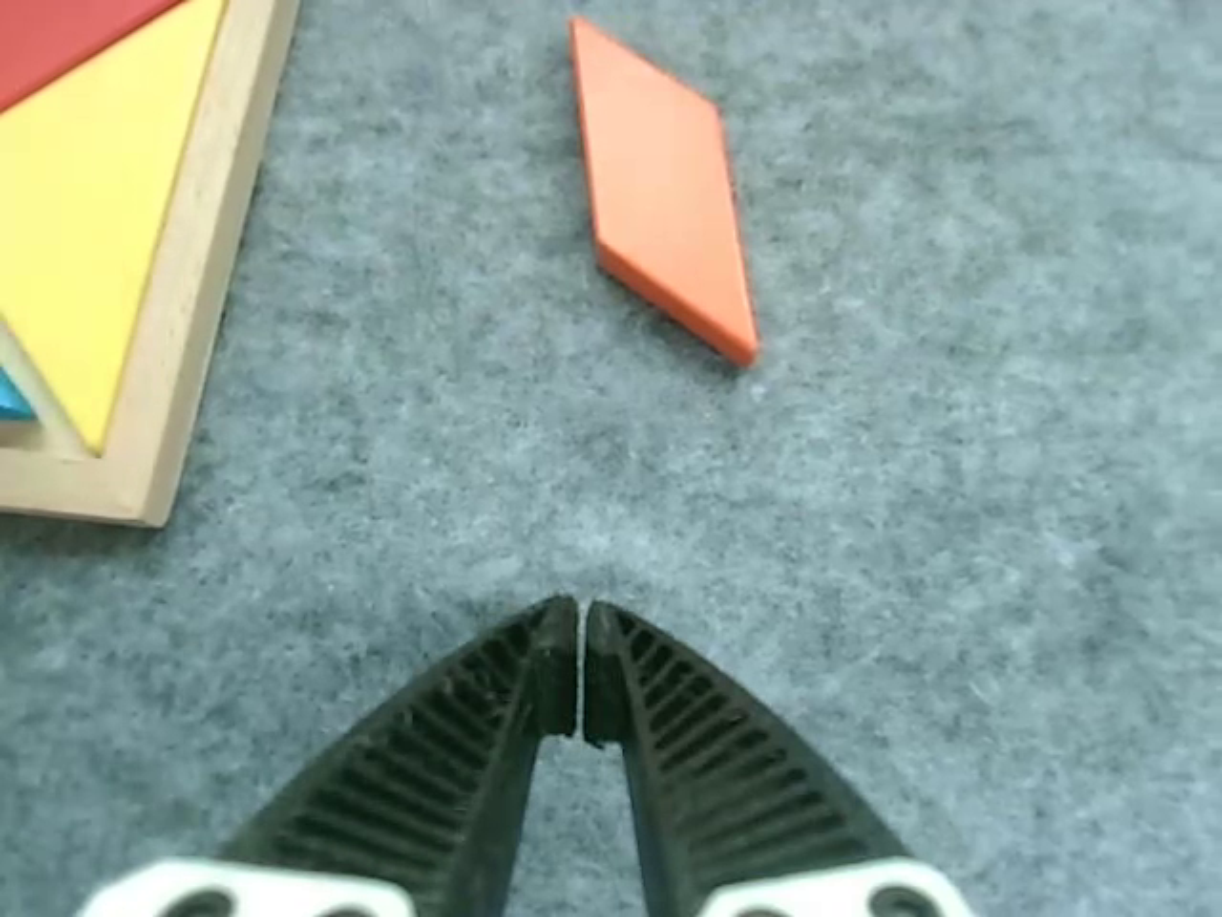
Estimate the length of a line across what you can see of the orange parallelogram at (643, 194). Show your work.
Physical size ≈ 2.6 cm
Endpoints: (591, 203), (733, 180)
Apparent size = √((733 − 591)² + (203 − 180)²) = 144 px
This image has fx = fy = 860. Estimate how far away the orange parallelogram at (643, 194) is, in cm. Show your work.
Depth = focal length × physical size ÷ apparent size = 860 × 2.6 ÷ 144 = 15.5 cm
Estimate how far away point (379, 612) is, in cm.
14.5
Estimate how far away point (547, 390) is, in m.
0.154
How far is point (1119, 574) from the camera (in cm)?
14.3
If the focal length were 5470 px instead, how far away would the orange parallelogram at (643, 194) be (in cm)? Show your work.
Depth = focal length × physical size ÷ apparent size = 5470 × 2.6 ÷ 144 = 98.8 cm
